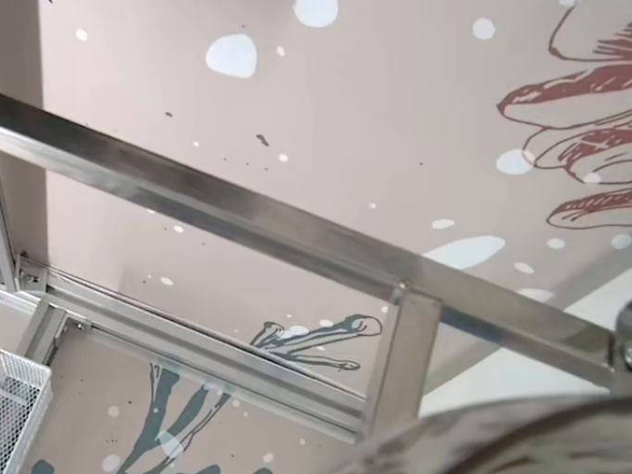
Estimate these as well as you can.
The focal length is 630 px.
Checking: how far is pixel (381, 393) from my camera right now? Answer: Depth: 17.9 cm.
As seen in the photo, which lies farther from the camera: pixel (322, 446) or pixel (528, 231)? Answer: Pixel (322, 446) is farther.
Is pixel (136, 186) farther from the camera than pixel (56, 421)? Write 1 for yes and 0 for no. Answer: 0
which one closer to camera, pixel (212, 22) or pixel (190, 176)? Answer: Should be pixel (190, 176).
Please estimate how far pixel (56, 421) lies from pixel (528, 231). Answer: Approximately 46.2 cm.
